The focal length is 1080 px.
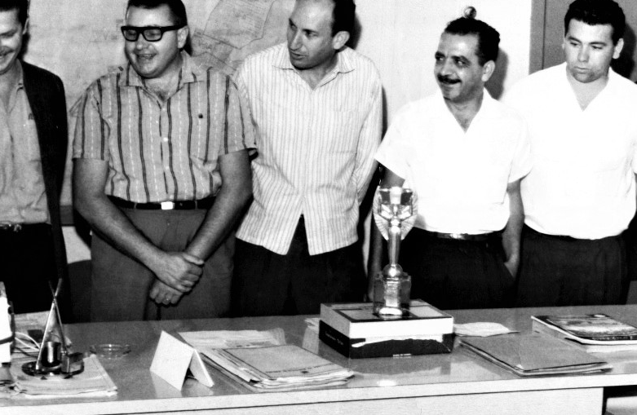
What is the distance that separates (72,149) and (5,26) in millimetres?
482

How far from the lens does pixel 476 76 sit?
3610mm

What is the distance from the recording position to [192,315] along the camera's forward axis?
356cm

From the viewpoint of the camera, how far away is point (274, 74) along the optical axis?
368cm

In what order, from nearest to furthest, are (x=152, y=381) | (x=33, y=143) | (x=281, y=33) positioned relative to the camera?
(x=152, y=381)
(x=33, y=143)
(x=281, y=33)

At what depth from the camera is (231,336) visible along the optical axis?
107 inches

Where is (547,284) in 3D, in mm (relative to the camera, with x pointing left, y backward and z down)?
(-790, -3701, 265)

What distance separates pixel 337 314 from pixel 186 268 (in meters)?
0.94

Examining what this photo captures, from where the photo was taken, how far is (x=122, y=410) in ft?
7.20

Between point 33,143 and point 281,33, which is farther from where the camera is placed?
point 281,33

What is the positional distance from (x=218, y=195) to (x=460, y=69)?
0.90 meters

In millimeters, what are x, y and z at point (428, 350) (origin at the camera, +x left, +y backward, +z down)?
(-268, -2628, 346)

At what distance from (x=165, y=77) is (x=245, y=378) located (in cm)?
145

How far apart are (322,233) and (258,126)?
42cm

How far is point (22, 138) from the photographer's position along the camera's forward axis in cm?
339

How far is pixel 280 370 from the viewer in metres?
2.36

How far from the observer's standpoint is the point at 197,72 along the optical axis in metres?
3.54

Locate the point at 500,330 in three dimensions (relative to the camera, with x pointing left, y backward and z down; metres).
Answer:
(-0.48, -2.87, 0.33)

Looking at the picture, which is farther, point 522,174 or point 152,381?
point 522,174

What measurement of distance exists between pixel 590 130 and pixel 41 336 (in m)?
2.01

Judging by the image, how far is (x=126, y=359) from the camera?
2506mm

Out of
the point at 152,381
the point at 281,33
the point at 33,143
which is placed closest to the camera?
the point at 152,381

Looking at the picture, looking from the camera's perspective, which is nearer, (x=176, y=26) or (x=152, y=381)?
(x=152, y=381)
